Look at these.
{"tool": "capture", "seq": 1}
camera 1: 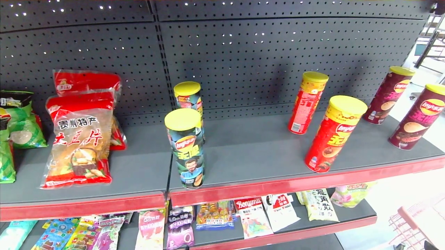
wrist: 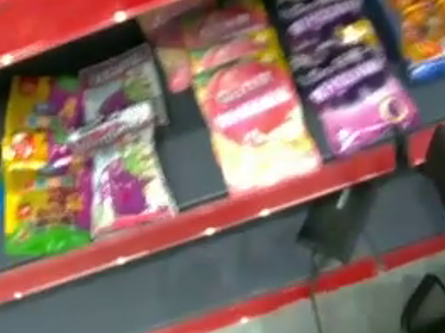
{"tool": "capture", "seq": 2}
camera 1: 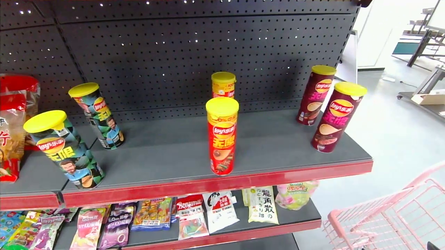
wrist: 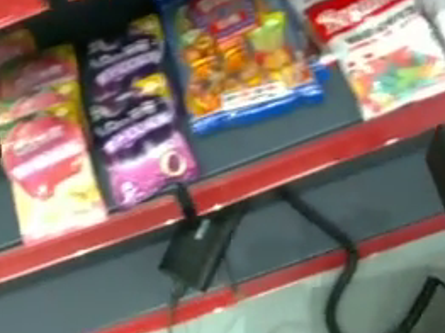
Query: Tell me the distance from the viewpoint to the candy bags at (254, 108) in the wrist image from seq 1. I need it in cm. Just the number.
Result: 67.2
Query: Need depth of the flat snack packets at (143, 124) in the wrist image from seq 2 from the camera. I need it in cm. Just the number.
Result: 71.3
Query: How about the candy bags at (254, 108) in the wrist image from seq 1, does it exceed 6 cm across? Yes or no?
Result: Yes
